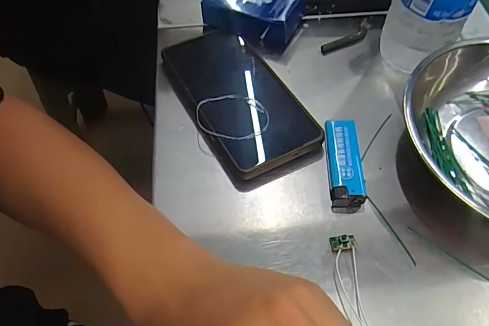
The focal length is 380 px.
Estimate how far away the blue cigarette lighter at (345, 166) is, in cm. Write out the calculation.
Opposite edges: (340, 120), (350, 213)
Physical size across the line of sight: about 7.1 cm
Size in the image = sqrt((350 - 340)^2 + (213 - 120)^2) = 94 px
Distance from the camera = focal length * physical size / size in the image = 380 * 7.1 / 94 = 28.7 cm
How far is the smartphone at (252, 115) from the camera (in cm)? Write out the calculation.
Opposite edges: (190, 38), (287, 165)
Physical size across the line of sight: about 13.7 cm
Size in the image = sqrt((287 - 190)^2 + (165 - 38)^2) = 160 px
Distance from the camera = focal length * physical size / size in the image = 380 * 13.7 / 160 = 32.5 cm
